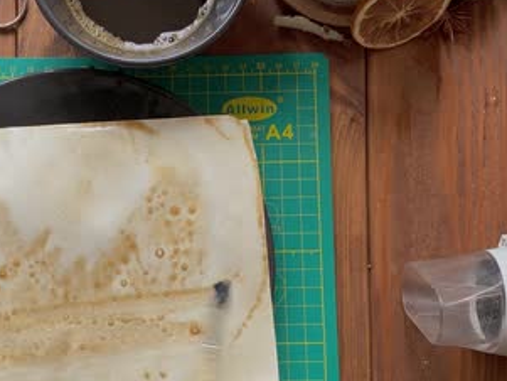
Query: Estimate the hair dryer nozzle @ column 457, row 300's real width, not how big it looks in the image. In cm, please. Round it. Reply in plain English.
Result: Close to 6 centimetres.
